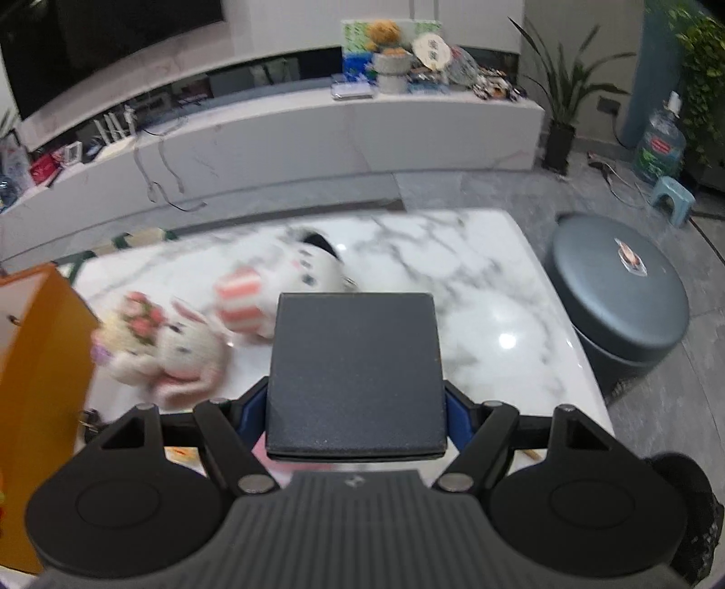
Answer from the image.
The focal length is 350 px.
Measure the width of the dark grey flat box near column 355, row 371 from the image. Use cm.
5.9cm

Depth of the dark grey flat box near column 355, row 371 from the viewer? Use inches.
I'd estimate 4.5in.

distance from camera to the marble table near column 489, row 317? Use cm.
The marble table near column 489, row 317 sits about 29.3cm away.

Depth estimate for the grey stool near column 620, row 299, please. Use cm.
29.7cm, roughly.

